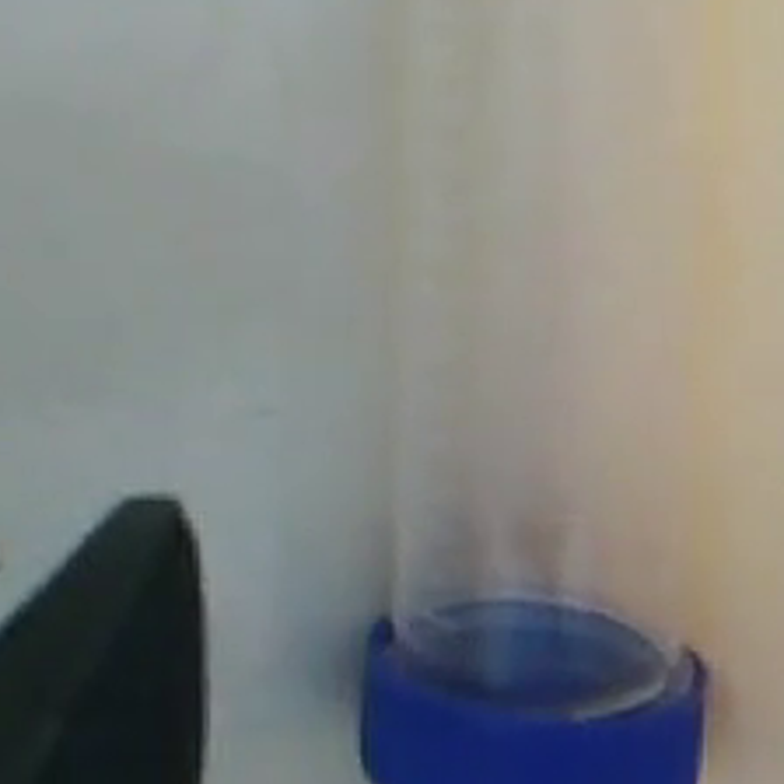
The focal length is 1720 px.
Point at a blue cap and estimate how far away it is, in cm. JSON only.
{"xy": [505, 775], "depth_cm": 16.0}
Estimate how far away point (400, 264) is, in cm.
18.0
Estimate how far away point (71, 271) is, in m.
0.166
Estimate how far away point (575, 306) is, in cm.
18.8
